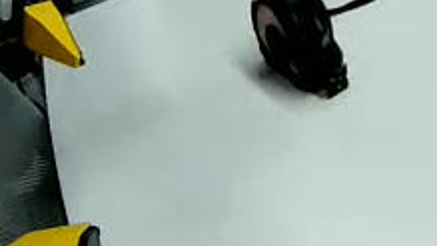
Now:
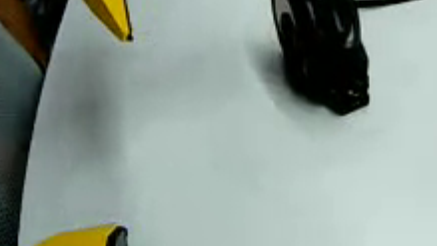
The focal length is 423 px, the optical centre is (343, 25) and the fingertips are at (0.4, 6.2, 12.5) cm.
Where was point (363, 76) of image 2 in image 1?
[341, 65]
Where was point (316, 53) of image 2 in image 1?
[299, 54]
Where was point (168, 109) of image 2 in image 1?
[176, 117]
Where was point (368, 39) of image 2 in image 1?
[339, 37]
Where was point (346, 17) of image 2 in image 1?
[323, 21]
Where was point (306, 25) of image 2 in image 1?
[292, 31]
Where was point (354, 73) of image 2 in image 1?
[333, 64]
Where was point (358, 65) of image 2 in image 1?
[334, 57]
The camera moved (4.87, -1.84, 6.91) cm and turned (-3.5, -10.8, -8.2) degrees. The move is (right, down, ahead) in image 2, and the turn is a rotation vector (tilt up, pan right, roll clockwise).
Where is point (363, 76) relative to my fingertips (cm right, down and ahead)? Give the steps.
Same point in image 1: (341, 65)
Lens distortion: small
With the camera's turn undone = (341, 65) rotated by (3.5, 10.8, 8.2) degrees = (417, 45)
Shift in x = 417 − 363 = 54 px
Pixels from centre = 417 − 343 = 74 px
Depth = (focal length × move right − pixels from centre × move ahead) / shift = (423 × 4.87 − 74 × 6.91) / 54 = (2060.01 − 511.34) / 54 = 1548.67 / 54 = 28.7 cm
Right of the camera = (x − centre x) × depth / focal length = (363 − 343) × 28.7 / 423 = 1.4 cm
Down from the camera = (y − centre y) × depth / focal length = (76 − 25) × 28.7 / 423 = 3.5 cm
From the fingertips = (right, down, depth) − fingertips = (1.4, 3.5, 28.7) − (0.4, 6.2, 12.5) = (1.0, -2.7, 16.2) cm
If I closed now, would that point be between the fingertips? no
